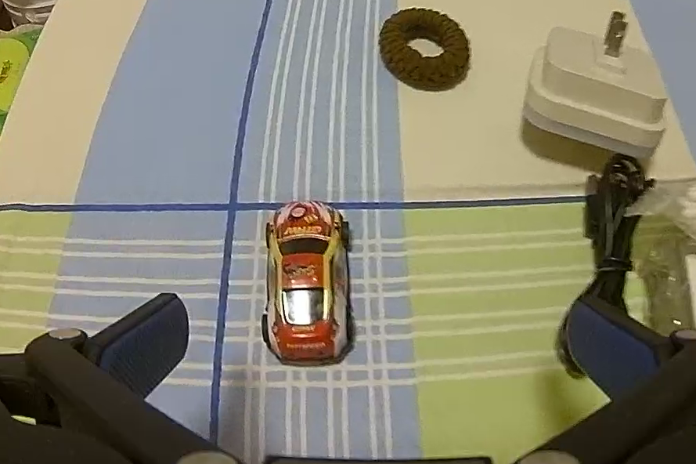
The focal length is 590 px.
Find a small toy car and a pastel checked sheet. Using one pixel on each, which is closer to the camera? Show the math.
Small toy car: at (307, 322), depth: about 19.5 cm
Pastel checked sheet: at (207, 77), depth: about 28.4 cm
Depths: 19.5 < 28.4
Answer: small toy car
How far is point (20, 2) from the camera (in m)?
0.820
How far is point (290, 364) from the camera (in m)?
0.203
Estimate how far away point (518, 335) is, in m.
0.212
